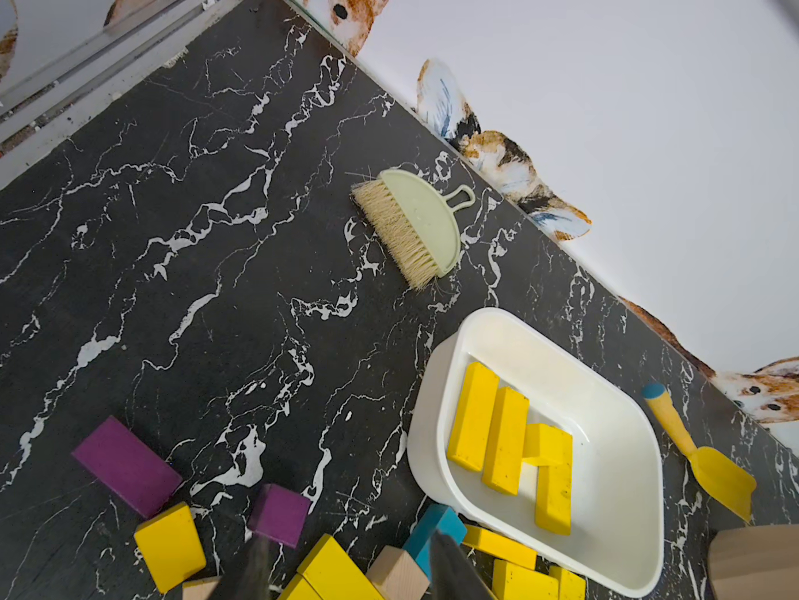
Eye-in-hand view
To come in line with the gripper, should the smooth white plastic tub @ (x=611, y=548) be moved right or left in this photo? Answer in JSON.
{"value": "left"}

Does 250 millimeters of forward motion undershoot the smooth white plastic tub @ (x=611, y=548), in terms of where the gripper's fingertips end up? Answer in JSON.
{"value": false}

